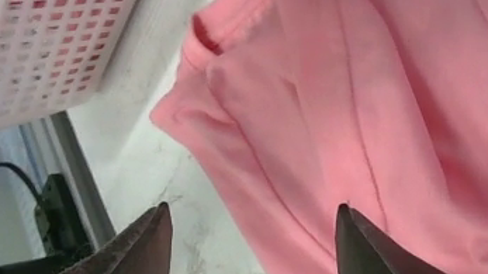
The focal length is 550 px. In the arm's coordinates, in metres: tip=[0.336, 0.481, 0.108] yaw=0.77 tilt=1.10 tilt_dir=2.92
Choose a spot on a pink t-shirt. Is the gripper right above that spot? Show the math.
Pink t-shirt: pixel (469, 55)
Spot straight below the gripper: (424, 195)
Error right in the image ≈ 0.016 m
Error up in the image ≈ 0.051 m
Image right, in the arm's axes = (cos(yaw), sin(yaw)) = (cos(0.77), sin(0.77)) = (0.718, 0.696)
Image up, in the arm's axes = (-sin(yaw), cos(yaw)) = (-0.696, 0.718)
Move = error right × image right + error up × image up = 0.016 × (0.718, 0.696) + 0.051 × (-0.696, 0.718) = (-0.024, 0.048) m
New position = tip + move = (0.336, 0.481) + (-0.024, 0.048) = (0.312, 0.529) m
Length of the move = √((-0.024)² + 0.048²) = 0.054 m
Lined up (within 0.02 m)? 0.054 ≥ 0.02, so no
